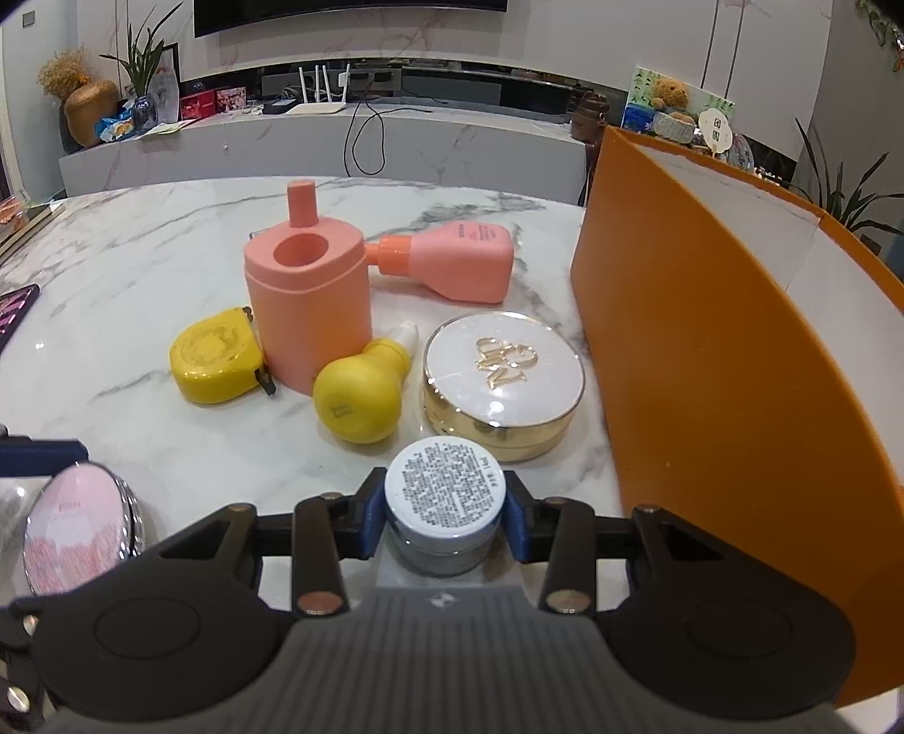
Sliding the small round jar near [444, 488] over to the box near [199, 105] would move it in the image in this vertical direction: up.
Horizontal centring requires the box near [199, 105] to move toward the right.
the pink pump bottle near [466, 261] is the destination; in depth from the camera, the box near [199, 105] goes closer
